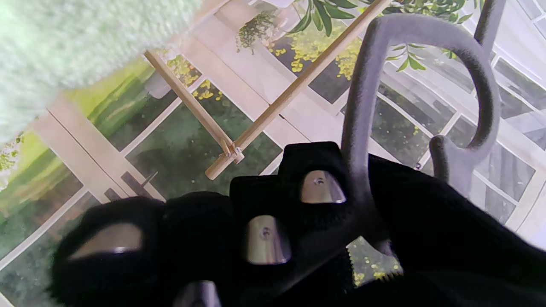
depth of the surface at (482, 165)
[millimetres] 448 mm
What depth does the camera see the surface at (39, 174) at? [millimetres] 416 mm
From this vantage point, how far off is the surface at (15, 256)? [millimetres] 391 mm
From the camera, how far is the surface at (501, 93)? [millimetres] 486 mm
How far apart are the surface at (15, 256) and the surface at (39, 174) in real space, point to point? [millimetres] 143 mm
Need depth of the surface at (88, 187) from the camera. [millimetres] 417 mm
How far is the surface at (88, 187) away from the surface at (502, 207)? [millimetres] 769 mm
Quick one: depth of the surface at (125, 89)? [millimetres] 443 mm
